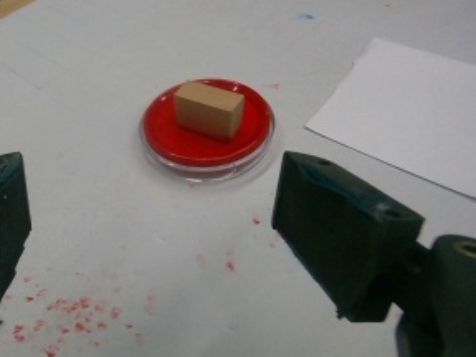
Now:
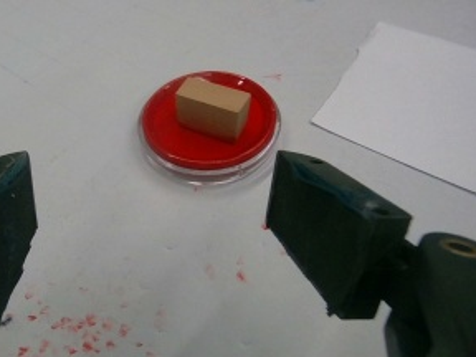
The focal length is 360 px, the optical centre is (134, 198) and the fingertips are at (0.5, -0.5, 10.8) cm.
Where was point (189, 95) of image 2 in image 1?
[185, 95]
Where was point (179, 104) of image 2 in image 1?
[177, 105]
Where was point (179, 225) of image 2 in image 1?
[174, 218]
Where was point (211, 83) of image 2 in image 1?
[208, 86]
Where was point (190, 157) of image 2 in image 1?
[187, 155]
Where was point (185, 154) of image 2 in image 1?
[183, 152]
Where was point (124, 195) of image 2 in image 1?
[124, 190]
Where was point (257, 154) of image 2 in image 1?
[251, 153]
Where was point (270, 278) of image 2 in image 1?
[259, 268]
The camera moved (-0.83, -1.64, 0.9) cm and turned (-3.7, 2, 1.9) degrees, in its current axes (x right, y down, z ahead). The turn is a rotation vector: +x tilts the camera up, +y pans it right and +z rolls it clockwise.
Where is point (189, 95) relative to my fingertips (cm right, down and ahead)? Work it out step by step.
Same point in image 1: (185, 95)
Lens distortion: small
Without the rotation = (185, 95) rotated by (3.7, -2, -1.9) degrees = (169, 68)
Parallax in y = 68 − 95 = -27 px
Pixels from centre = 68 − 198 = -130 px
Depth = (focal length × move down − pixels from centre × move ahead) / parallax = (360 × (-1.64) − (-130) × 0.9) / (-27) = (-590.4 − (-117)) / (-27) = -473.4 / (-27) = 17.5 cm
Right of the camera = (x − centre x) × depth / focal length = (189 − 134) × 17.5 / 360 = 2.7 cm
Down from the camera = (y − centre y) × depth / focal length = (95 − 198) × 17.5 / 360 = -5.0 cm
Offset = (right, down, depth) − fingertips = (2.7, -5.0, 17.5) − (0.5, -0.5, 10.8) = (2.2, -4.5, 6.7) cm
Between the fingers? no
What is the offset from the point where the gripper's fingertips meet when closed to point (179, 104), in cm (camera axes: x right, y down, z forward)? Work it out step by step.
Same point in image 1: (177, 105)
Lens distortion: small
Without the rotation = (177, 105) rotated by (3.7, -2, -1.9) degrees = (161, 79)
Parallax in y = 79 − 104 = -25 px
Pixels from centre = 79 − 198 = -119 px
Depth = (focal length × move down − pixels from centre × move ahead) / parallax = (360 × (-1.64) − (-119) × 0.9) / (-25) = (-590.4 − (-107.1)) / (-25) = -483.3 / (-25) = 19.3 cm
Right of the camera = (x − centre x) × depth / focal length = (179 − 134) × 19.3 / 360 = 2.4 cm
Down from the camera = (y − centre y) × depth / focal length = (104 − 198) × 19.3 / 360 = -5.0 cm
Offset = (right, down, depth) − fingertips = (2.4, -5.0, 19.3) − (0.5, -0.5, 10.8) = (1.9, -4.5, 8.5) cm
Between the fingers? no
